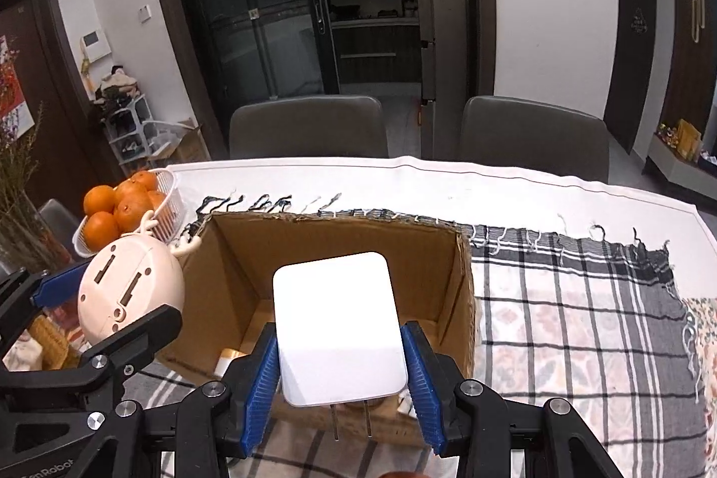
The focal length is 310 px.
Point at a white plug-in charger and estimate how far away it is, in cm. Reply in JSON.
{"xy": [340, 344], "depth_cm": 10.4}
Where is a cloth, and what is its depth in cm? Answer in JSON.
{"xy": [582, 322], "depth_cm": 29.5}
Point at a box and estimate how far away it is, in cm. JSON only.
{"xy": [236, 260], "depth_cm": 32.7}
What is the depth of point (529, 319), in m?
0.32
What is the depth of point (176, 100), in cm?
147.2
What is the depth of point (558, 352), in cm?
27.9
